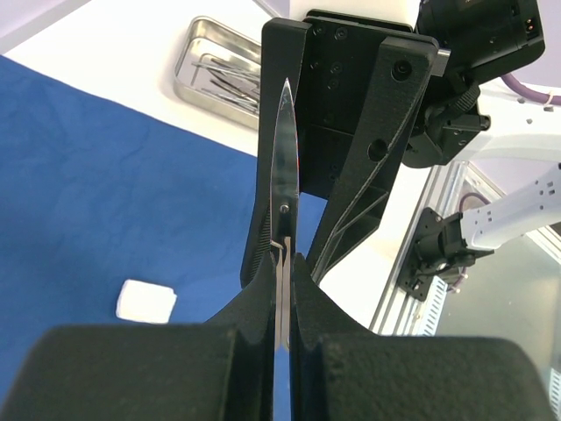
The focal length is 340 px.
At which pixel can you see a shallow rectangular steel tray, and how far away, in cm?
(223, 75), 62.1 cm

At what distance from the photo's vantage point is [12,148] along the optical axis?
0.444 meters

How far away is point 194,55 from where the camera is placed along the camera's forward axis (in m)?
0.606

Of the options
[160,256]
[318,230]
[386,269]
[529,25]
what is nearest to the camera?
[318,230]

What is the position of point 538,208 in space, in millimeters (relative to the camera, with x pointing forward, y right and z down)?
(442, 330, -6)

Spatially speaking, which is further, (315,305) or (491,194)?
(491,194)

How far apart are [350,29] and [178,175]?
0.428 meters

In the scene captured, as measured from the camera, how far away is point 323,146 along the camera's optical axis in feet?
0.626

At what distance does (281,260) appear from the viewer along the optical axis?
0.467ft

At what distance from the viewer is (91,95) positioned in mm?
509

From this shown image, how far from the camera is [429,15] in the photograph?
0.635 ft

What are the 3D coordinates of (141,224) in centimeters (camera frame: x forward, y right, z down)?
(48.6, -20.7, 1.7)

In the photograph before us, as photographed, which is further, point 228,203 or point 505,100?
point 228,203

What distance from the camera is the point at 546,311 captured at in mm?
814

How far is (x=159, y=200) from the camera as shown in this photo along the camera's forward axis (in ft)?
1.663

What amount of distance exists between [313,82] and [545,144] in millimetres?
234

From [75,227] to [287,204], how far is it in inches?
16.40

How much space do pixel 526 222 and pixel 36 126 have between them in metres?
0.687
